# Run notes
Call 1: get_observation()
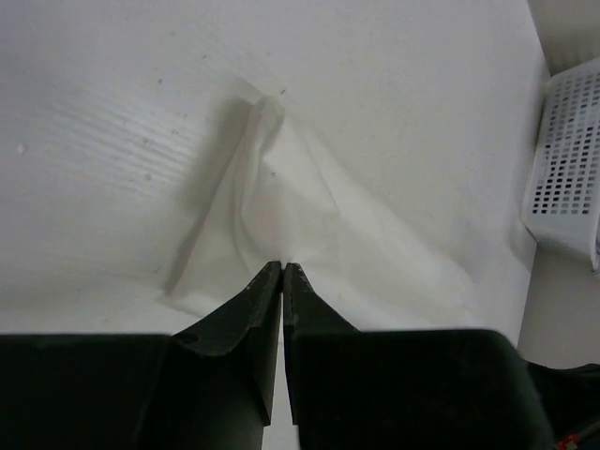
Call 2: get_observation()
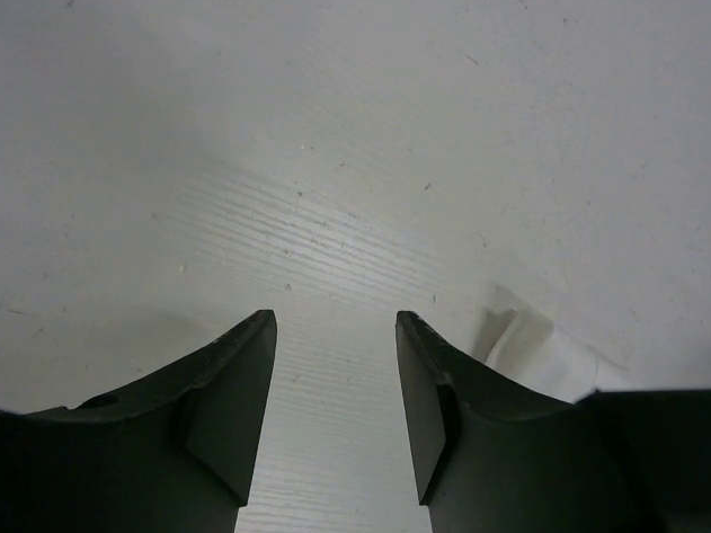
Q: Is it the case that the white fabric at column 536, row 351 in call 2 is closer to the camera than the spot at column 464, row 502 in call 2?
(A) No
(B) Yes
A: A
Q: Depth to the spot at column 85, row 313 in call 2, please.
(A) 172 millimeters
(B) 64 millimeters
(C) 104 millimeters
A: A
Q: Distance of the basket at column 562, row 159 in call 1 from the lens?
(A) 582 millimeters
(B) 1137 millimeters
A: A
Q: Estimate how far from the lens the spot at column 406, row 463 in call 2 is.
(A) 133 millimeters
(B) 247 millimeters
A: B
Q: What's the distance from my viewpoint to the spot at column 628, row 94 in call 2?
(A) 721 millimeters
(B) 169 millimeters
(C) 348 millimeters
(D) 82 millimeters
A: C
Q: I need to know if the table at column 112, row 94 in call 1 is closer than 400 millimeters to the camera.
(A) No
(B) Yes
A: B
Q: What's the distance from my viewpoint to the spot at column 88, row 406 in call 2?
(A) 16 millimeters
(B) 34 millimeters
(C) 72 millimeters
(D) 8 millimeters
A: C
